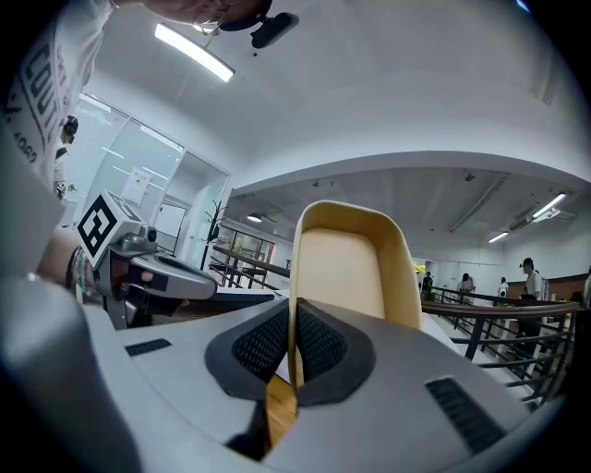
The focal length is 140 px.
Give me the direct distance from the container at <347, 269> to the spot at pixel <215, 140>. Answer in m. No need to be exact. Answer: 2.9 metres
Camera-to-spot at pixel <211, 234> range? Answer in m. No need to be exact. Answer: 2.0 metres
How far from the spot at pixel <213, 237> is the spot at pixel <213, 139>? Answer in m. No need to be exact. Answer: 1.7 metres
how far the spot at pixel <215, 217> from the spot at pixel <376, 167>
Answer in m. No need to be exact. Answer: 2.3 metres
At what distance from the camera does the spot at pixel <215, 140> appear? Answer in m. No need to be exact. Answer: 2.0 metres
